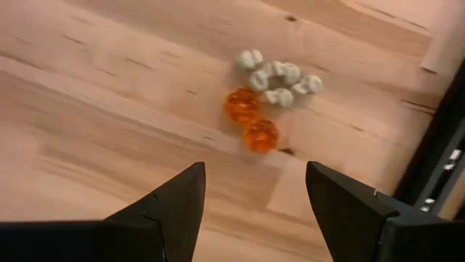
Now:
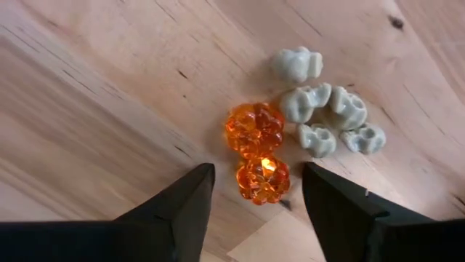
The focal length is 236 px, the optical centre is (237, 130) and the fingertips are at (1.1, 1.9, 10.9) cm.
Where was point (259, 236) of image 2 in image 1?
[282, 184]
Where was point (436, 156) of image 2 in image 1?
[369, 79]
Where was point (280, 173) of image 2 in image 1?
[267, 125]
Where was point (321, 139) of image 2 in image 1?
[280, 93]
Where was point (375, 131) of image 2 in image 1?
[310, 77]
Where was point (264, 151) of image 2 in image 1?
[251, 115]
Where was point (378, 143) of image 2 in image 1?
[316, 83]
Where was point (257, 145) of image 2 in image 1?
[246, 113]
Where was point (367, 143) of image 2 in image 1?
[308, 85]
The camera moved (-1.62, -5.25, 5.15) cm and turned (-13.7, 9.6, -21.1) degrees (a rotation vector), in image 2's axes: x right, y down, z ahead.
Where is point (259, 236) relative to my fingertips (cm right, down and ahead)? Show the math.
Match in image 1: (282, 184)
Lens distortion: small
Without the rotation = (282, 184) rotated by (13.7, -9.6, 21.1) degrees = (231, 132)
Parallax in y = 132 − 236 = -104 px
Pixels from centre = 132 − 130 = 2 px
Depth = (focal length × move down − pixels from centre × move ahead) / parallax = (236 × (-5.25) − 2 × 5.15) / (-104) = (-1239 − 10.3) / (-104) = -1249.3 / (-104) = 12.0 cm
Right of the camera = (x − centre x) × depth / focal length = (259 − 237) × 12.0 / 236 = 1.1 cm
Down from the camera = (y − centre y) × depth / focal length = (236 − 130) × 12.0 / 236 = 5.4 cm
Offset = (right, down, depth) − fingertips = (1.1, 5.4, 12.0) − (1.1, 1.9, 10.9) = (0.0, 3.5, 1.1) cm
Between the fingers? no
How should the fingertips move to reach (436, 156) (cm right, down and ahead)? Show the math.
Match in image 1: (369, 79)
Lens distortion: small
Without the rotation = (369, 79) rotated by (13.7, -9.6, 21.1) degrees = (346, 68)
Parallax in x = 346 − 436 = -90 px
Pixels from centre = 346 − 237 = 109 px
Depth = (focal length × move right − pixels from centre × move ahead) / parallax = (236 × (-1.62) − 109 × 5.15) / (-90) = (-382.32 − 561.35) / (-90) = -943.67 / (-90) = 10.5 cm
Right of the camera ≈ 9.0 cm
Down from the camera ≈ 1.2 cm
Offset = (right, down, depth) − fingertips = (9.0, 1.2, 10.5) − (1.1, 1.9, 10.9) = (7.9, -0.7, -0.4) cm
Between the fingers? no
